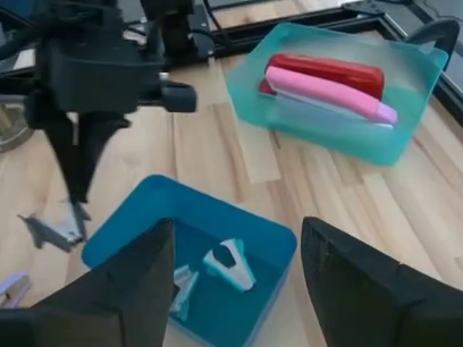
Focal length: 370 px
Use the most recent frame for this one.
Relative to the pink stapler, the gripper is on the left.
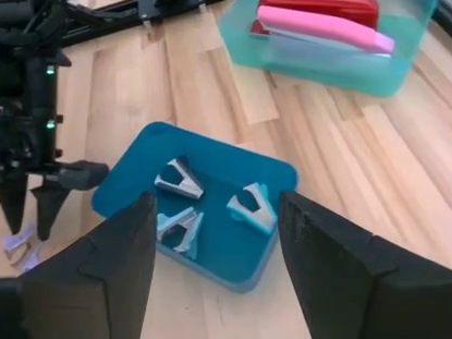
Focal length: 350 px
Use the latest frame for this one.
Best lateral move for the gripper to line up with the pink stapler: right.
